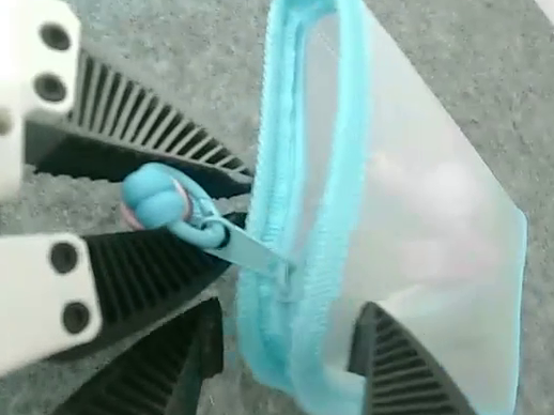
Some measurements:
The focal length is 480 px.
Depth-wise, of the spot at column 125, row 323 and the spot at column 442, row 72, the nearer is the spot at column 125, row 323.
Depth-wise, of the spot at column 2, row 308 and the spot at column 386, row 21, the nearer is the spot at column 2, row 308.
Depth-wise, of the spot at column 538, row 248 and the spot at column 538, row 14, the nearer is the spot at column 538, row 248.
